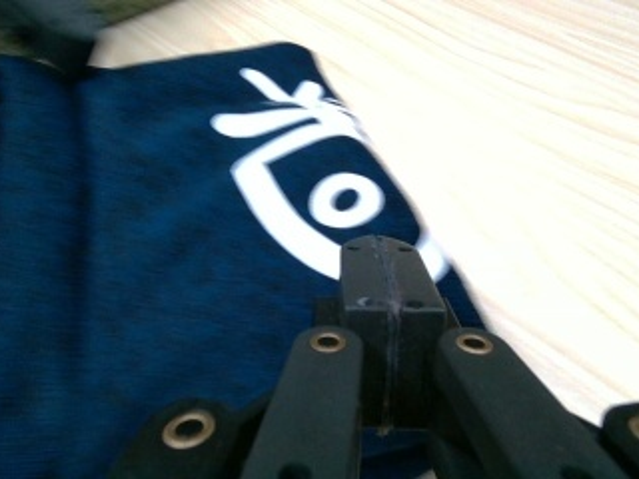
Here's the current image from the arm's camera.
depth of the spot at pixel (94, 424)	0.14 m
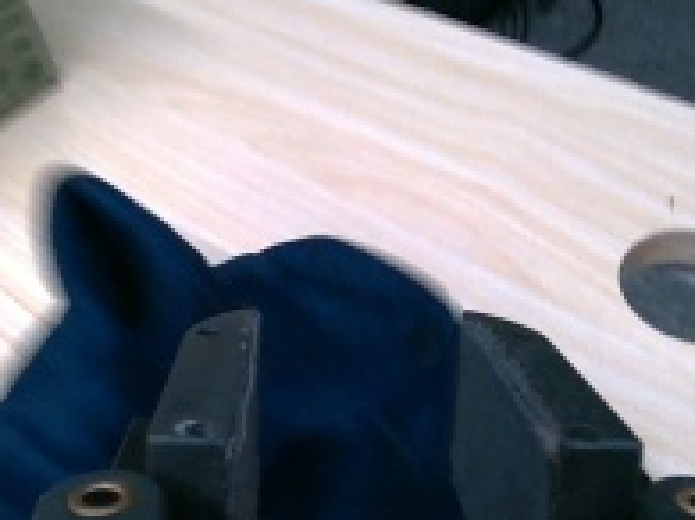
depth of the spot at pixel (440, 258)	0.29 m
